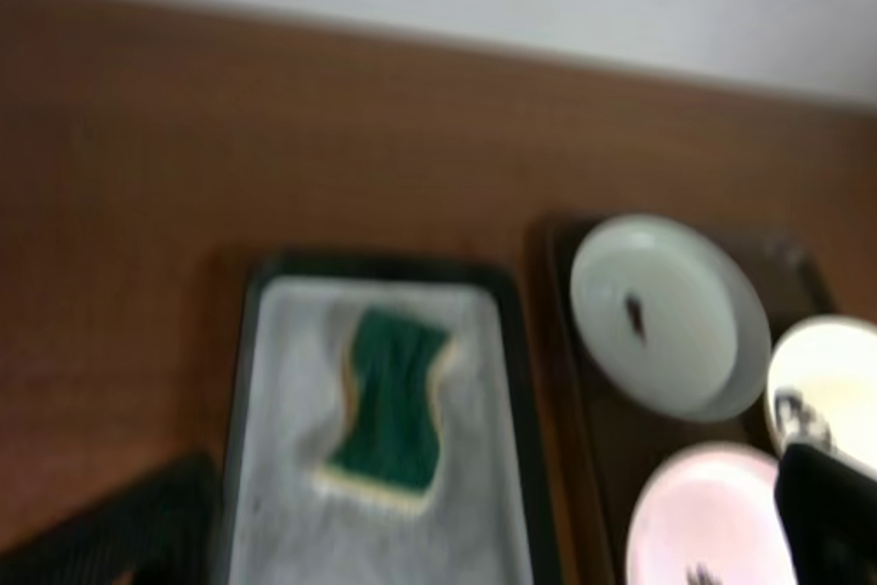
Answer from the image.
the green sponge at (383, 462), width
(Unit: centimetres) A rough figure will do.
Around 6 cm across.
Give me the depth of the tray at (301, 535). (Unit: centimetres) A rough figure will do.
Estimated at 32 cm.
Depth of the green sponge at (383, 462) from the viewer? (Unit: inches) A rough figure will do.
I'd say 13 in.
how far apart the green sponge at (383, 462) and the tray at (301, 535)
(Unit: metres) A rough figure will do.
That's roughly 0.06 m.
